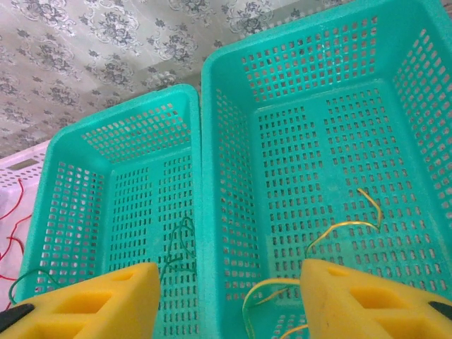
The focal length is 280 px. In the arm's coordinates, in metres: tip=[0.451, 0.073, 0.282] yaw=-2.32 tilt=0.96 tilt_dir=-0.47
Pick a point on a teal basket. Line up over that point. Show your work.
Teal basket: pixel (327, 105)
Going straight down, the gripper lands at: (315, 295)
Offset right in the image ≈ 0.055 m
Offset up in the image ≈ 0.243 m
Image right, in the arm's axes = (cos(yaw), sin(yaw)) = (cos(-2.32), sin(-2.32)) = (-0.681, -0.732)
Image up, in the arm's axes = (-sin(yaw), cos(yaw)) = (0.732, -0.681)
Move = offset right * image right + offset up * image up = 0.055 * (-0.681, -0.732) + 0.243 * (0.732, -0.681) = (0.140, -0.206) m
Target = tip + move = (0.451, 0.073) + (0.140, -0.206) = (0.591, -0.133) m
Length of the move = sqrt(0.140^2 + (-0.206)^2) = 0.249 m
Lined up before the move (within 0.02 m)? 0.249 >= 0.02, so no
